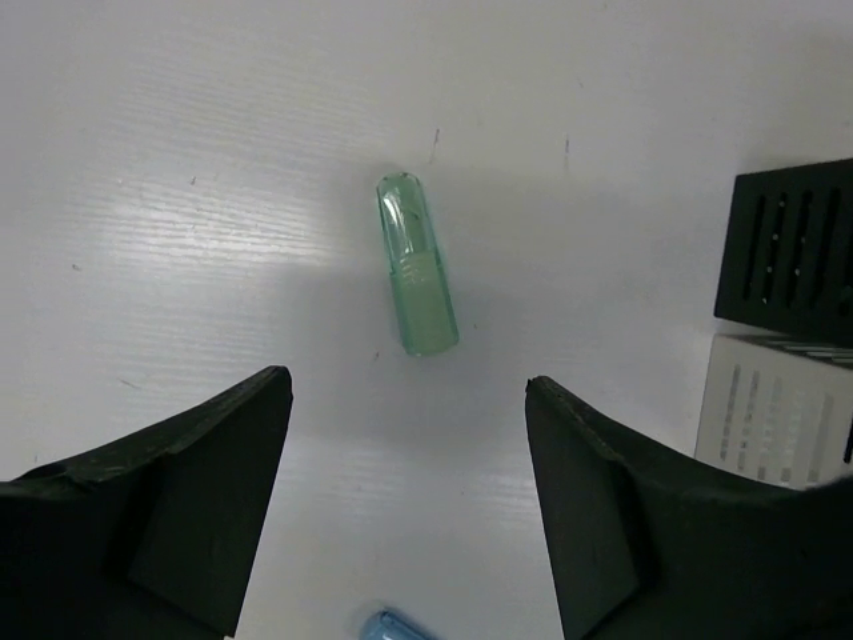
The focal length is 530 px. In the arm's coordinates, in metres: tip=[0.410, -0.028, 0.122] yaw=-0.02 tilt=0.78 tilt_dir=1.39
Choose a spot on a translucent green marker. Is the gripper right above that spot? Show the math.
Translucent green marker: pixel (419, 283)
Spot straight below the gripper: (380, 333)
Offset right in the image ≈ 0.016 m
Offset up in the image ≈ 0.025 m
Image right, in the arm's axes = (cos(yaw), sin(yaw)) = (cos(-0.02), sin(-0.02)) = (1.000, -0.020)
Image up, in the arm's axes = (-sin(yaw), cos(yaw)) = (0.020, 1.000)
Move = offset right × image right + offset up × image up = 0.016 × (1.000, -0.020) + 0.025 × (0.020, 1.000) = (0.017, 0.025) m
Goal = tip + move = (0.410, -0.028) + (0.017, 0.025) = (0.427, -0.003) m
Distance to move = √(0.017² + 0.025²) = 0.030 m
Lined up (within 0.02 m)? 0.030 ≥ 0.02, so no
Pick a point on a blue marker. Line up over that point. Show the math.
Blue marker: pixel (389, 620)
Spot straight below the gripper: (380, 333)
Offset right in the image ≈ 0.004 m
Offset up in the image ≈ -0.152 m
Image right, in the arm's axes = (cos(yaw), sin(yaw)) = (cos(-0.02), sin(-0.02)) = (1.000, -0.020)
Image up, in the arm's axes = (-sin(yaw), cos(yaw)) = (0.020, 1.000)
Move = offset right × image right + offset up × image up = 0.004 × (1.000, -0.020) + (-0.152) × (0.020, 1.000) = (0.001, -0.152) m
Goal = tip + move = (0.410, -0.028) + (0.001, -0.152) = (0.411, -0.180) m
Distance to move = √(0.001² + (-0.152)²) = 0.152 m
Already lined up (within 0.02 m)? 0.152 ≥ 0.02, so no
